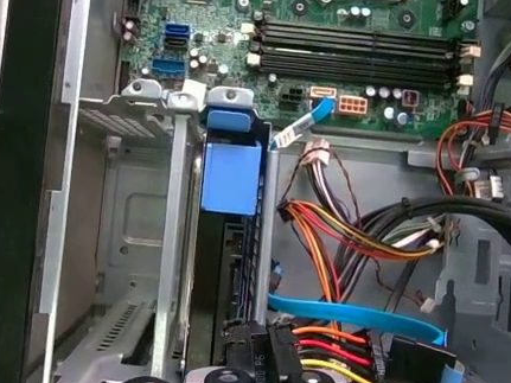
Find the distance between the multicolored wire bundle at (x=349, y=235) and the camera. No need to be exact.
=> 27 cm
